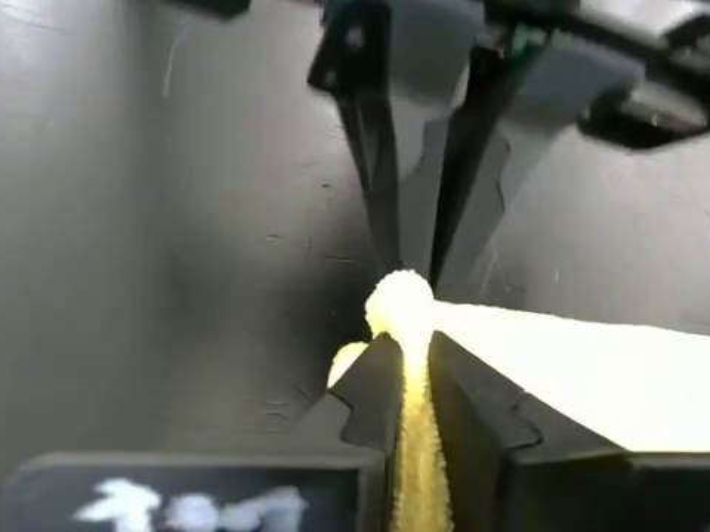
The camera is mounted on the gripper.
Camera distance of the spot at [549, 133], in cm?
12.4 cm
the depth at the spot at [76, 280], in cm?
14.2 cm
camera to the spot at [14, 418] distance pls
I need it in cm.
11.5 cm
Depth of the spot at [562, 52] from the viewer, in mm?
112 mm
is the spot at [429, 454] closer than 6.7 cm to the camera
No
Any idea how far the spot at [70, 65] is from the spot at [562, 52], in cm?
19.3 cm
